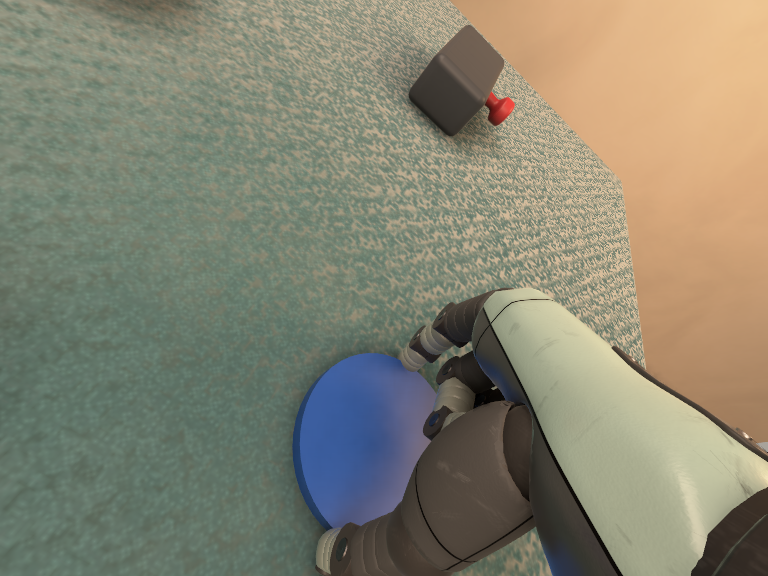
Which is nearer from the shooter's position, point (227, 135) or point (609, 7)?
point (227, 135)

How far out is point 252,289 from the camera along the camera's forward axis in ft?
0.623

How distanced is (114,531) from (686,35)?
1.471 m

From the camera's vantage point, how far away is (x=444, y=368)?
0.184 m

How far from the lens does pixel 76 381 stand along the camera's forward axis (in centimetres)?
13.7

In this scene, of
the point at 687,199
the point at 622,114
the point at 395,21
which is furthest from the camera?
the point at 687,199

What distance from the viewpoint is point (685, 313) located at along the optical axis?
5.169ft

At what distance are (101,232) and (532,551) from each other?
0.264 meters

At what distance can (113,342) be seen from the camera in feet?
0.486

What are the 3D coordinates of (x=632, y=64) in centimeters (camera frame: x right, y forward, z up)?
(70.6, 111.3, 63.5)

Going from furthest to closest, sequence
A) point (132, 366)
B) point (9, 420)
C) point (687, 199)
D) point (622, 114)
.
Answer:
point (687, 199) → point (622, 114) → point (132, 366) → point (9, 420)

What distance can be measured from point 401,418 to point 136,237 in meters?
0.147

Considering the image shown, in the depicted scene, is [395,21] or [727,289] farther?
[727,289]

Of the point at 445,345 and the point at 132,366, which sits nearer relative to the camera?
the point at 132,366

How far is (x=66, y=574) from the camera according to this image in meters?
0.116

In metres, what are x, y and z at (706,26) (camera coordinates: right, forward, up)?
(0.832, 1.010, 0.674)

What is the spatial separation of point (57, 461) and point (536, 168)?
0.487 metres

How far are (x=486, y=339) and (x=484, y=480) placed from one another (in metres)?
0.044

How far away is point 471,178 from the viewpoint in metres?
0.365

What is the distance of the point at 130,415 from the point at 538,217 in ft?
1.268

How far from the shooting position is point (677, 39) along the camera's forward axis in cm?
104.6

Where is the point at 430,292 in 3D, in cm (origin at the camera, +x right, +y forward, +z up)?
(3.1, 26.1, -0.3)

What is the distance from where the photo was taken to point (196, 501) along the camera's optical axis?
14.1 centimetres
